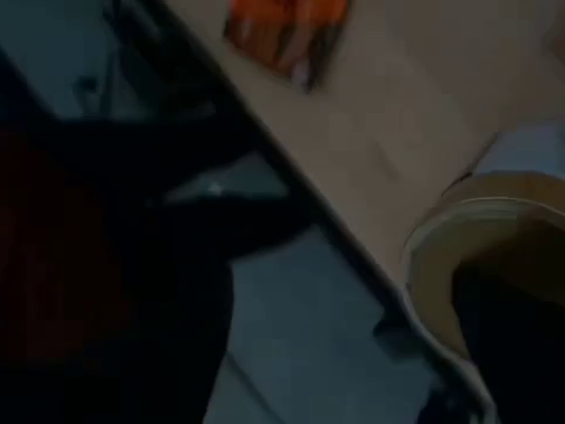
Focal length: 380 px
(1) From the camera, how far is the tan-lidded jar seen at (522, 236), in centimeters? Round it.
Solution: 8 centimeters
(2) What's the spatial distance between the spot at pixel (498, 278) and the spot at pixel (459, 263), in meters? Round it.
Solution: 0.01 meters
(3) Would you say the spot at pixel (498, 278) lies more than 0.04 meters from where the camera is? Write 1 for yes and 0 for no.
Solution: 1
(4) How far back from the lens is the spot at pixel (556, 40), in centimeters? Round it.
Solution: 15 centimeters
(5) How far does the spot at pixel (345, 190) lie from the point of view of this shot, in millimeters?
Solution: 242 millimeters
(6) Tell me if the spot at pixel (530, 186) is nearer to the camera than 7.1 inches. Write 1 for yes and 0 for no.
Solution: 1
